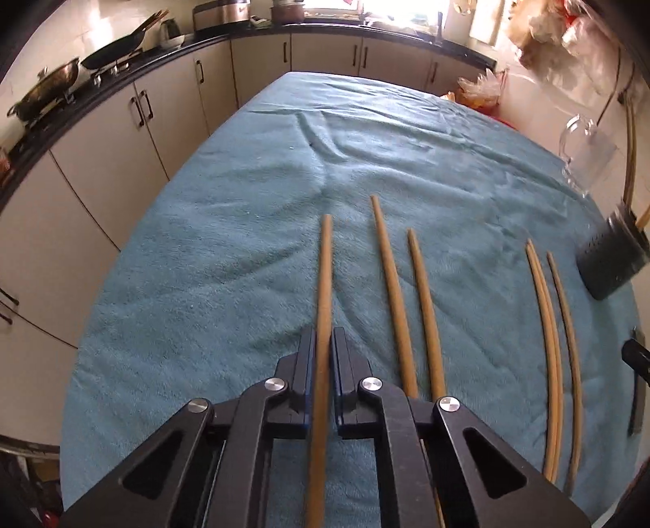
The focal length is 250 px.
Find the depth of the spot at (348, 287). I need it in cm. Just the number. 14.5
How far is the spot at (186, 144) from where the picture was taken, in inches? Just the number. 36.8
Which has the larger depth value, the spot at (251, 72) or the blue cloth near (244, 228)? spot at (251, 72)
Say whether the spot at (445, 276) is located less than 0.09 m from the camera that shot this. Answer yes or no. No
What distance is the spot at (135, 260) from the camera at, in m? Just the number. 0.142
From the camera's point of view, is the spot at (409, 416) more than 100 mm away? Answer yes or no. No
